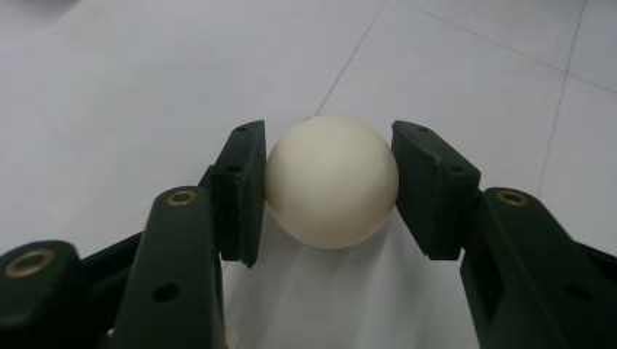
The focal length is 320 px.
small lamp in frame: N
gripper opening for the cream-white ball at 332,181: 3.9 centimetres
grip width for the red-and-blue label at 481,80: not in this picture
